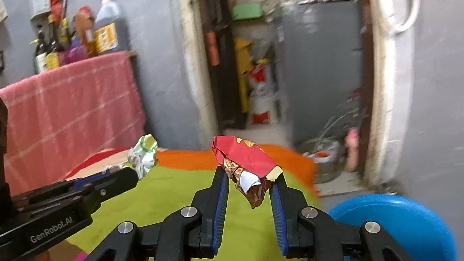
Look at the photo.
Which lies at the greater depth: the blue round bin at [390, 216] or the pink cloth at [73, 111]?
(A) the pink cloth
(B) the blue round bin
(A) the pink cloth
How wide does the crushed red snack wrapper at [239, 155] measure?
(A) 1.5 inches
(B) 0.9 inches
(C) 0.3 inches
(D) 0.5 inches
(B) 0.9 inches
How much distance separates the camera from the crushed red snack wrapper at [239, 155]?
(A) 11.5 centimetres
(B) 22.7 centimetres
(A) 11.5 centimetres
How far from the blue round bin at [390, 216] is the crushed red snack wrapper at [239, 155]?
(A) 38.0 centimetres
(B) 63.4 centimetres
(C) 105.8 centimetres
(A) 38.0 centimetres
